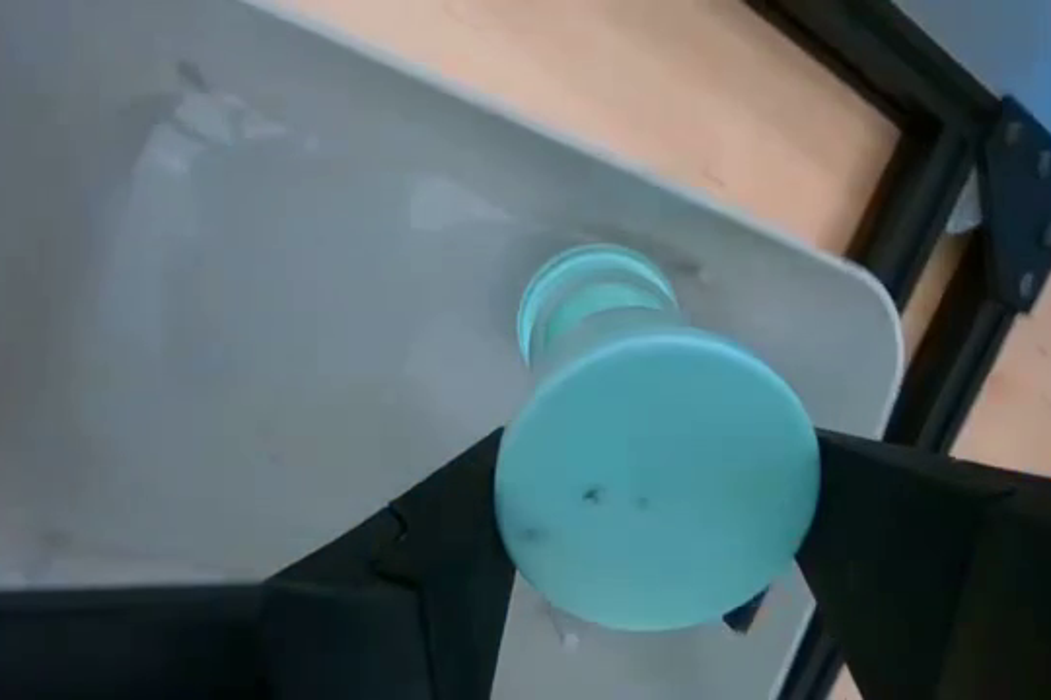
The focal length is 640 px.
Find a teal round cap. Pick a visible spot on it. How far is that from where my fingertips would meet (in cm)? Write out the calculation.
Where the fingertips would meet: pixel (656, 456), depth ≈ 10.9 cm
Teal round cap: pixel (656, 477), depth ≈ 8.3 cm
Ahead = object depth - fingertip depth = 8.3 - 10.9 = -2.6 cm
Right of the fingertips ≈ -0.3 cm
Down from the fingertips ≈ -0.2 cm
Straight-line distance = √(ahead² + right² + down²) = √((-2.6)² + (-0.3)² + (-0.2)²) = 2.6 cm
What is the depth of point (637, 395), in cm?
7.9
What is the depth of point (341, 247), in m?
0.174
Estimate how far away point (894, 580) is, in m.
0.070
